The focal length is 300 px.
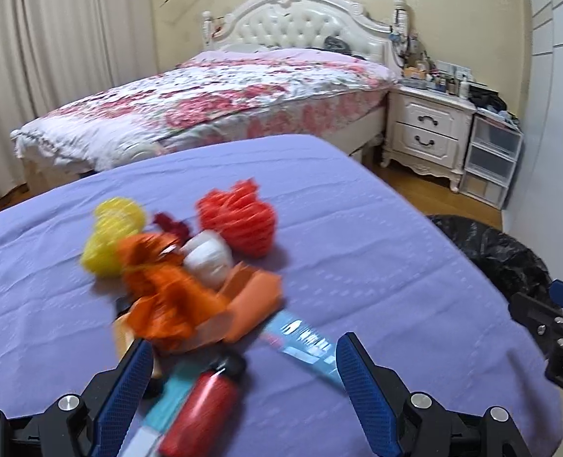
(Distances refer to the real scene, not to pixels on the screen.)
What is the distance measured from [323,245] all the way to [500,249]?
1.127 ft

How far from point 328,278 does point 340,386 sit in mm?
85

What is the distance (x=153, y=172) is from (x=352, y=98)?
1.105m

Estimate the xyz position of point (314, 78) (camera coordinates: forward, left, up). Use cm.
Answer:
(111.7, -15.0, 61.8)

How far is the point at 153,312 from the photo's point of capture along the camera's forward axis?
154 millimetres

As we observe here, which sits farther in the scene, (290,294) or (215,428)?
(290,294)

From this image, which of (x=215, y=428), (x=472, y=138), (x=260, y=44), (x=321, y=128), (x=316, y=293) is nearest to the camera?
(x=215, y=428)

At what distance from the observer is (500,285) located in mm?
369

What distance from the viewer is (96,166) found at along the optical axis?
533mm

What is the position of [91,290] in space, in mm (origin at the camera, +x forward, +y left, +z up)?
(207, 156, -48)

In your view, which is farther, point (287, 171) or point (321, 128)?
point (321, 128)

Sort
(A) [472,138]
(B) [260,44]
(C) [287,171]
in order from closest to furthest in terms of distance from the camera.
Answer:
(C) [287,171]
(A) [472,138]
(B) [260,44]

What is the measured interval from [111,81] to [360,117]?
7.856ft

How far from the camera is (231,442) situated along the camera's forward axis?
0.400ft

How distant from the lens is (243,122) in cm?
74.6

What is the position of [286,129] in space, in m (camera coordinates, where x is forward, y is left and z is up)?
(0.915, -0.022, 0.314)

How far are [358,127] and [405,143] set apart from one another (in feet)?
1.580

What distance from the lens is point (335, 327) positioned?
183mm

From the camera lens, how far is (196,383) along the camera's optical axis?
0.441 feet

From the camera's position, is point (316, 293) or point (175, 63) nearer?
point (316, 293)

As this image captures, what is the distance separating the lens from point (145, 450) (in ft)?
0.350

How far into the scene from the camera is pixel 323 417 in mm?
134

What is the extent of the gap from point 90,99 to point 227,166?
1.470 metres
